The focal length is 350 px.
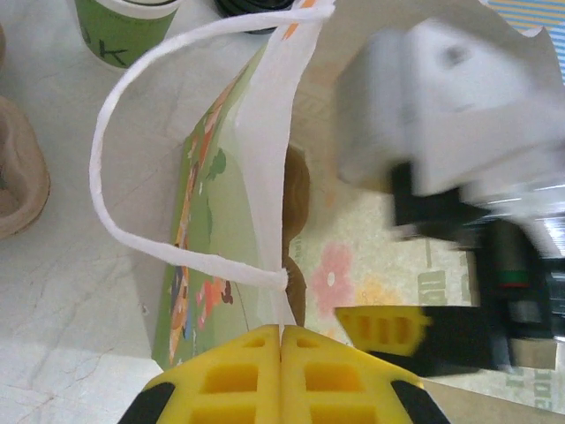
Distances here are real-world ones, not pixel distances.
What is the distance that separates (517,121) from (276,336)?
84mm

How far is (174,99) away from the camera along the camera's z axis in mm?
351

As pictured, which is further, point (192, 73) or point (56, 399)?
point (192, 73)

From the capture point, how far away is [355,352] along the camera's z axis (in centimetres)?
7.3

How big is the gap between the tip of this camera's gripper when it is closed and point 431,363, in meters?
0.070

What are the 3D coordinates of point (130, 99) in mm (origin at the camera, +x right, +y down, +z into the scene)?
(-141, -109, 330)

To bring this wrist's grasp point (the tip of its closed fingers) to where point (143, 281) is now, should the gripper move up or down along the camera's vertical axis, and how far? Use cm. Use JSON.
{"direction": "down", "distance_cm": 2.5}

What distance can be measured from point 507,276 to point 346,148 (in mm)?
73

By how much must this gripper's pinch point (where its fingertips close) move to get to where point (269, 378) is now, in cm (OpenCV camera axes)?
(-0.2, -0.5, -2.9)

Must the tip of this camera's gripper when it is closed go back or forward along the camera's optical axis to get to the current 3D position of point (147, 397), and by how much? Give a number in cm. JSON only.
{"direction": "back", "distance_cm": 3.4}

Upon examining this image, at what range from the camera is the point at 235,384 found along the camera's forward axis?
0.236ft

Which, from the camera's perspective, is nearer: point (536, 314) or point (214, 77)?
point (536, 314)

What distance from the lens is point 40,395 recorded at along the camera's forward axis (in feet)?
0.848

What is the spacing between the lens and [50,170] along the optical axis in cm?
28.8

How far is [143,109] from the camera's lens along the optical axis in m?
0.334

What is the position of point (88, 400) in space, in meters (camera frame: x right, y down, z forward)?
(-0.150, 0.149, 0.272)

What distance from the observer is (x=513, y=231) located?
120mm

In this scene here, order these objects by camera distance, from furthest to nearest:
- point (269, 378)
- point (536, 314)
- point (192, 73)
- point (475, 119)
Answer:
point (192, 73) > point (536, 314) > point (475, 119) > point (269, 378)

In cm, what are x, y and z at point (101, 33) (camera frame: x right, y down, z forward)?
(-14.1, -14.3, 27.3)

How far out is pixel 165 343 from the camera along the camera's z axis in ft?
0.897

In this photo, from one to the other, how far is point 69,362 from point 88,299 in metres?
0.050

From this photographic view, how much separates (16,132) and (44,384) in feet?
0.618

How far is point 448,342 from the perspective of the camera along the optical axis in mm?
125

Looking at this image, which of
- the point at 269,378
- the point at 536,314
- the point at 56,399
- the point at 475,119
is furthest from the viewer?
the point at 56,399

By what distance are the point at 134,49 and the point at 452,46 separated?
0.907 ft

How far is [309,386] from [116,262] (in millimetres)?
272

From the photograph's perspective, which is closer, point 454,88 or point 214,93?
point 454,88
